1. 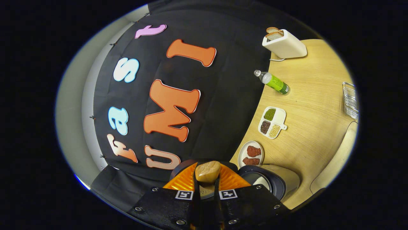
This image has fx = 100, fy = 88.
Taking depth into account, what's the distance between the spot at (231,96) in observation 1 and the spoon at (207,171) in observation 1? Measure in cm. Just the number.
58.8

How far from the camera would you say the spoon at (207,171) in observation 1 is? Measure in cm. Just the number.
9.4

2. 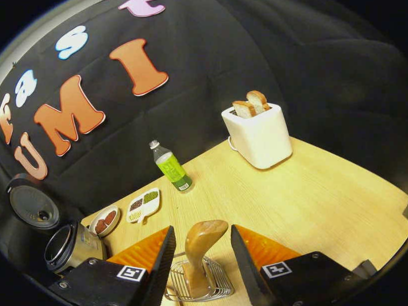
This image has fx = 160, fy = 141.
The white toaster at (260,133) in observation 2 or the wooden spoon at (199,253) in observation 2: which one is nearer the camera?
wooden spoon

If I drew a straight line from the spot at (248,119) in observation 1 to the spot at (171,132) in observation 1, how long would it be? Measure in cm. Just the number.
54.1

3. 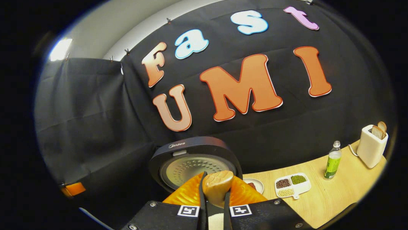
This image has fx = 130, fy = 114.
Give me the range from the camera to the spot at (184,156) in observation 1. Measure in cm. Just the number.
73.6

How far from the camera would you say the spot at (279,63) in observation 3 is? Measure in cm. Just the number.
47.1

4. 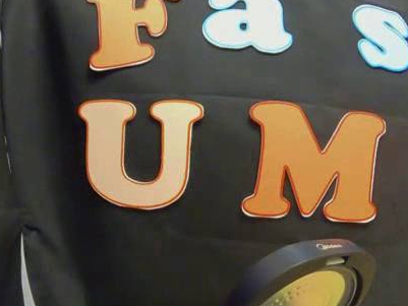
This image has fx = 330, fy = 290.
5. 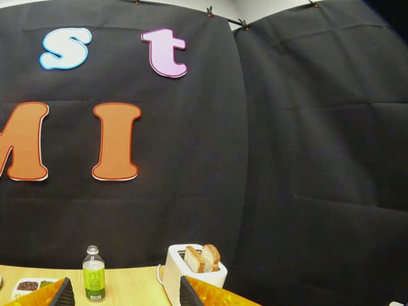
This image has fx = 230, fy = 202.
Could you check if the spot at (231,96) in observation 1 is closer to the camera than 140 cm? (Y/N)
Y

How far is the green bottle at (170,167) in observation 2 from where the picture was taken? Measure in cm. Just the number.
46.1

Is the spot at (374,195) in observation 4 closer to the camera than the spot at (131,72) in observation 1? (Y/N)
N

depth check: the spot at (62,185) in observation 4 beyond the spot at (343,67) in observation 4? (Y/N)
Y

